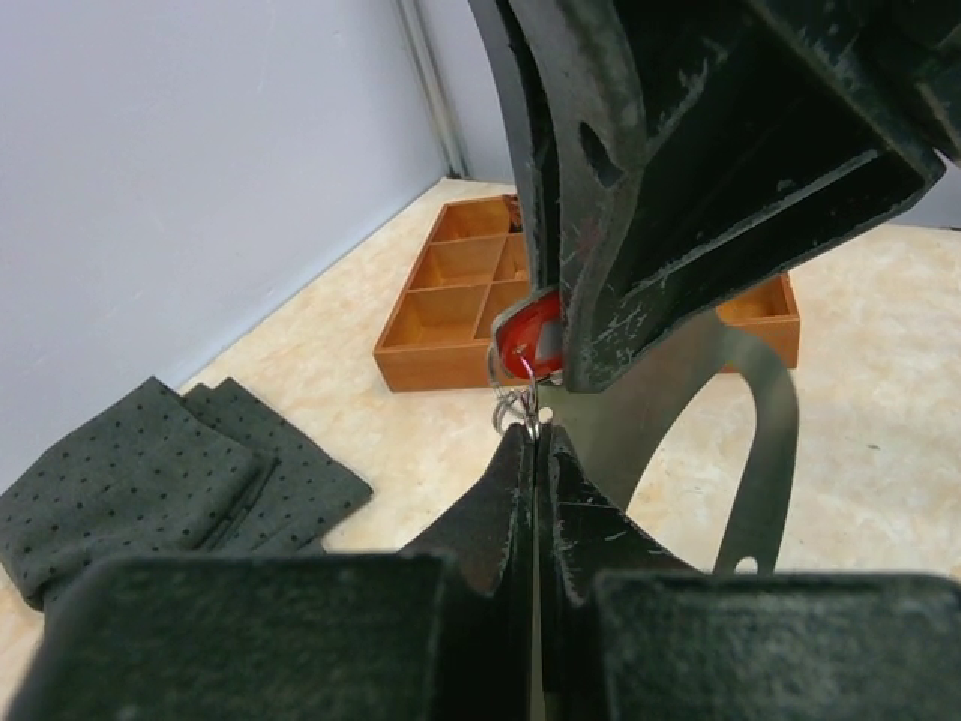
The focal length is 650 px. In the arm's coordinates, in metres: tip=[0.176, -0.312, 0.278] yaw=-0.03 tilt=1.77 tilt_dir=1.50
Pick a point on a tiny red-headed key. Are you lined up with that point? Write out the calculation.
Tiny red-headed key: at (529, 334)
Where the gripper would land if it went straight down: below the image
Offset right in the image ~ 0.005 m
Offset up in the image ~ -0.002 m
Image right, in the arm's axes = (cos(yaw), sin(yaw)) = (cos(-0.03), sin(-0.03)) = (1.000, -0.030)
Image up, in the arm's axes = (-sin(yaw), cos(yaw)) = (0.030, 1.000)
Move = offset right * image right + offset up * image up = 0.005 * (1.000, -0.030) + (-0.002) * (0.030, 1.000) = (0.005, -0.002) m
Target = tip + move = (0.176, -0.312) + (0.005, -0.002) = (0.181, -0.314) m
Distance to move = sqrt(0.005**2 + (-0.002)**2) = 0.005 m
Lined up (within 0.02 m)? 0.005 < 0.02, so yes
